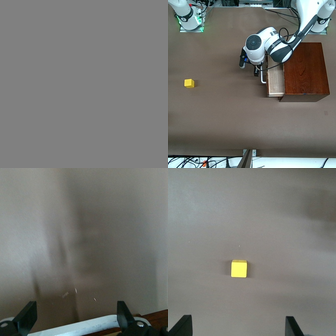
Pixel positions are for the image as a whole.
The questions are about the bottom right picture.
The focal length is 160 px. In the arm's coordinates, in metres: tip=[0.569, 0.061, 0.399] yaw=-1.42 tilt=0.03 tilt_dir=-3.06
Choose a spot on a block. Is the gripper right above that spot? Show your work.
Block: at (239, 268)
Spot straight below the gripper: (246, 264)
Gap right in the image: about -0.024 m
Gap up in the image: about -0.013 m
Image right, in the arm's axes = (cos(yaw), sin(yaw)) = (cos(-1.42), sin(-1.42)) = (0.150, -0.989)
Image up, in the arm's axes = (-sin(yaw), cos(yaw)) = (0.989, 0.150)
Move = gap right * image right + gap up * image up = -0.024 * (0.150, -0.989) + (-0.013) * (0.989, 0.150) = (-0.016, 0.022) m
New position = tip + move = (0.569, 0.061) + (-0.016, 0.022) = (0.553, 0.083) m
Distance to move = sqrt((-0.016)^2 + 0.022^2) = 0.027 m
Lined up (within 0.02 m)? 0.027 >= 0.02, so no
